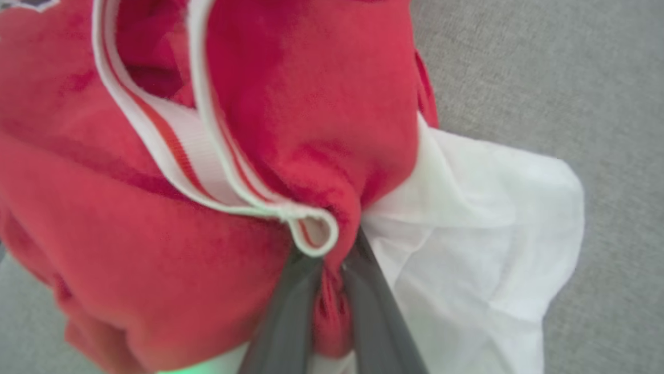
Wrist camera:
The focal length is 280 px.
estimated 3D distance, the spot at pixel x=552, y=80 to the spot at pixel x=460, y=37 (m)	0.049
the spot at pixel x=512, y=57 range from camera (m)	0.129
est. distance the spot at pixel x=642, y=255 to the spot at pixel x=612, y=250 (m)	0.014
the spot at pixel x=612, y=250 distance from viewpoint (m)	0.111
